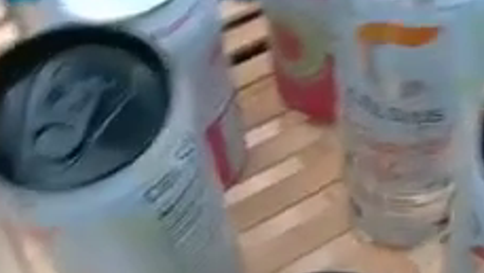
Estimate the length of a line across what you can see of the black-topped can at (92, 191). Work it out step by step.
Actual span ~ 4.9 cm
Endpoints: (11, 218), (203, 156)
Span in the image = sqrt((203 - 11)**2 + (218 - 156)**2) = 202 px
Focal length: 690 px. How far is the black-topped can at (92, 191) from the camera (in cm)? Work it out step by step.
Distance from the camera = focal length * actual span / span in the image = 690 * 4.9 / 202 = 16.7 cm
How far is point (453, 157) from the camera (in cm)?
26.5
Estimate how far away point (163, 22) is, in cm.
24.2
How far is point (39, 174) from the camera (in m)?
0.159
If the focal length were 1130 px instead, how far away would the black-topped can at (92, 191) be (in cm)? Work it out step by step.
Distance from the camera = focal length * actual span / span in the image = 1130 * 4.9 / 202 = 27.4 cm
